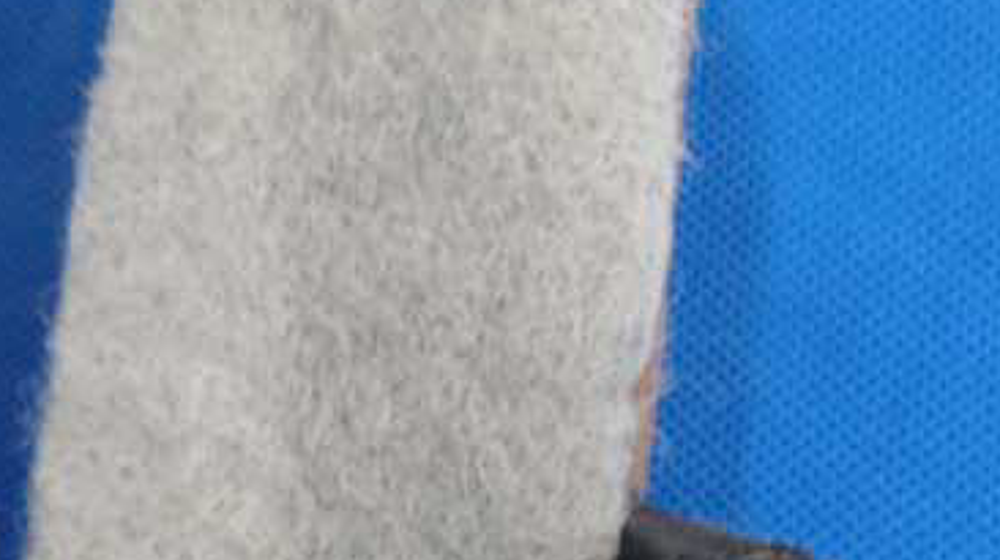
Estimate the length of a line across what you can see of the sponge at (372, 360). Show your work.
Actual size ≈ 4.9 cm
Opposite edges: (55, 331), (634, 385)
Size in pixels = √((634 − 55)² + (385 − 331)²) = 582 px
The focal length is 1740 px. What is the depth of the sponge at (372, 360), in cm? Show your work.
Distance = focal length × actual size / size in pixels = 1740 × 4.9 / 582 = 14.6 cm
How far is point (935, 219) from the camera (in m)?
0.173
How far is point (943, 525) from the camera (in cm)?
16.9
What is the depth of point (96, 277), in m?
0.148
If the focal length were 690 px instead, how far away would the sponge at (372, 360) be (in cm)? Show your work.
Distance = focal length × actual size / size in pixels = 690 × 4.9 / 582 = 5.8 cm
